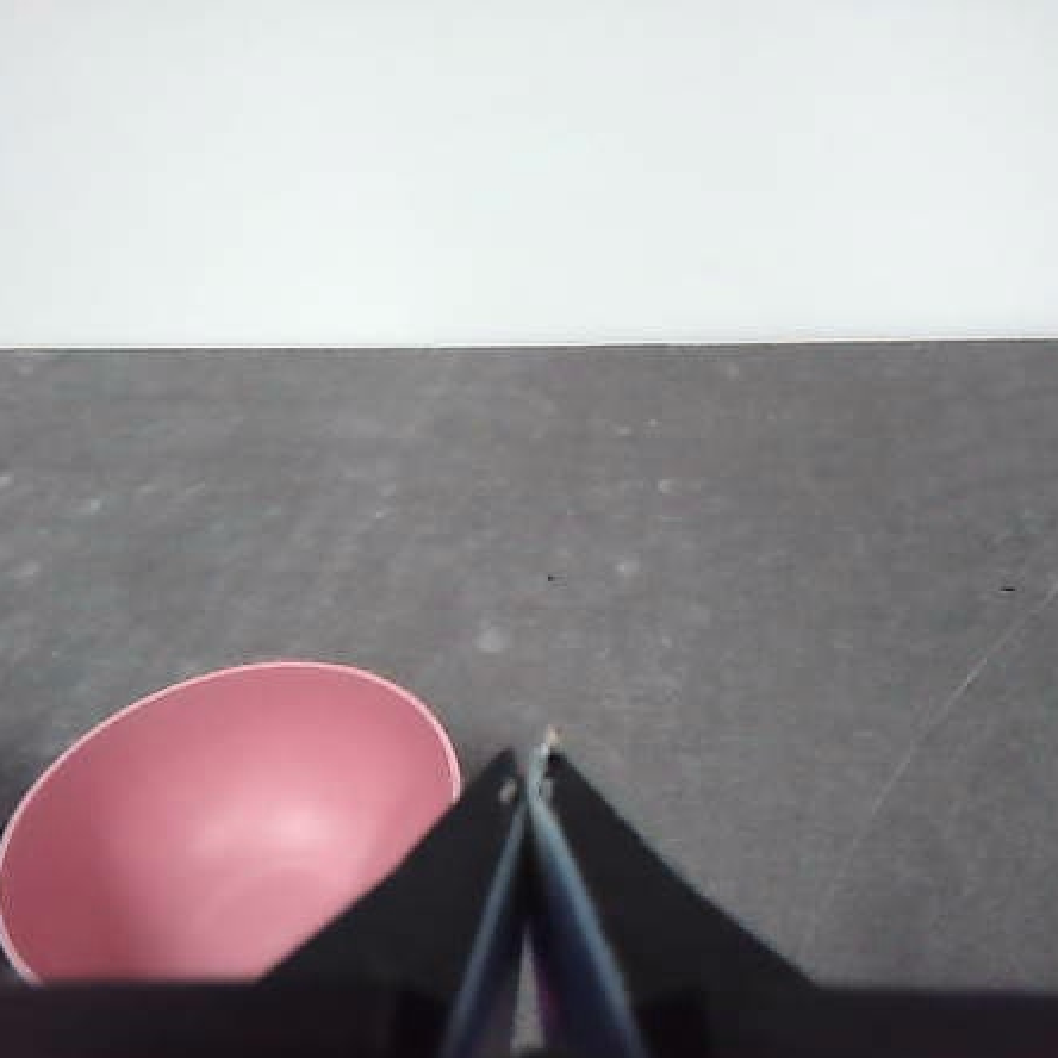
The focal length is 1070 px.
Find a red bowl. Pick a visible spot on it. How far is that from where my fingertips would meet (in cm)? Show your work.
Where the fingertips would meet: at (528, 775), depth ≈ 13.4 cm
Red bowl: at (189, 844), depth ≈ 41.0 cm
Forward = object depth - fingertip depth = 41.0 - 13.4 = 27.6 cm
Right of the fingertips ≈ -12.9 cm
Down from the fingertips ≈ 7.9 cm
Straight-line distance = √(forward² + right² + down²) = √(27.6² + (-12.9)² + 7.9²) = 31.5 cm
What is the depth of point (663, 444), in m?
0.67
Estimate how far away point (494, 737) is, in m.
0.47
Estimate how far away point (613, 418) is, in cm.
70.6
